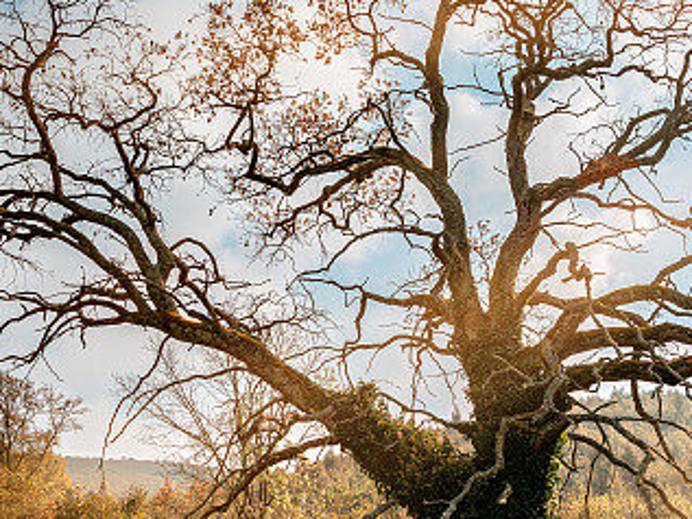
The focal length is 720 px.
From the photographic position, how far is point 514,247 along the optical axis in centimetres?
1485

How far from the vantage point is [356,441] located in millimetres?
14134

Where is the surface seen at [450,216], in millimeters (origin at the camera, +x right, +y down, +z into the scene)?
(2179, -815, 15103)

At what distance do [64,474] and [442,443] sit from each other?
38.6m

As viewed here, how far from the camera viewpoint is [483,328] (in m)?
14.4

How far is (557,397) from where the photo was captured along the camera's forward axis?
12.6 meters

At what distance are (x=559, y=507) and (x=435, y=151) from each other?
788 centimetres

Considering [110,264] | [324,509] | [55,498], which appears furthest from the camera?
[55,498]

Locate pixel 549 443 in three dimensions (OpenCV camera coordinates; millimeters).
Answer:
(3765, 3467, 13157)

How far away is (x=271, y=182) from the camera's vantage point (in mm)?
14723

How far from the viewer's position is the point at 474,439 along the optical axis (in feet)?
43.2

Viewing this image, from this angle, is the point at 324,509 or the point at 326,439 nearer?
the point at 326,439

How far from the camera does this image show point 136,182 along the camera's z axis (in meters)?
13.2

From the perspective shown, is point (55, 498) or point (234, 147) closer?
point (234, 147)

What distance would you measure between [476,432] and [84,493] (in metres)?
30.3

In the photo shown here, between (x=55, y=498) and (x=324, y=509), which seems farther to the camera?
(x=55, y=498)

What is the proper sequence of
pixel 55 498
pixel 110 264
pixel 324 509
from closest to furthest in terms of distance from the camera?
pixel 110 264 < pixel 324 509 < pixel 55 498

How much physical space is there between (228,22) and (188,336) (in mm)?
5986

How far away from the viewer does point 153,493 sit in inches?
1563

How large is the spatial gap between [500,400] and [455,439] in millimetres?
3731

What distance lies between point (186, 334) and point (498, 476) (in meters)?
6.29

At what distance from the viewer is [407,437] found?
1411 cm

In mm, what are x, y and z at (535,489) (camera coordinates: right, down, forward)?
(3642, 4460, 13535)
